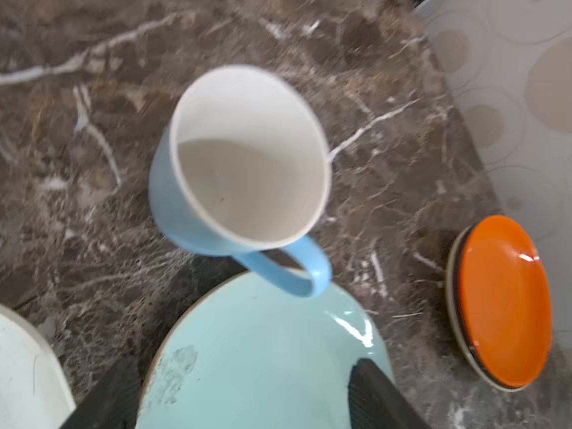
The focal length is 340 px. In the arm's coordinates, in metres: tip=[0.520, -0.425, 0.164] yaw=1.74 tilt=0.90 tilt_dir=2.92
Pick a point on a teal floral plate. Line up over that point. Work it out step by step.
Teal floral plate: pixel (254, 382)
Spot straight below the gripper: (143, 346)
Error right in the picture ≈ 0.074 m
Error up in the picture ≈ -0.023 m
Picture right, in the arm's axes = (cos(yaw), sin(yaw)) = (cos(1.74), sin(1.74)) = (-0.168, 0.986)
Picture up, in the arm's axes = (-sin(yaw), cos(yaw)) = (-0.986, -0.168)
Move = error right × picture right + error up × picture up = 0.074 × (-0.168, 0.986) + (-0.023) × (-0.986, -0.168) = (0.010, 0.077) m
New position = tip + move = (0.520, -0.425) + (0.010, 0.077) = (0.530, -0.348) m
Length of the move = √(0.010² + 0.077²) = 0.078 m
Lined up to begin with (within 0.02 m)? 0.078 ≥ 0.02, so no
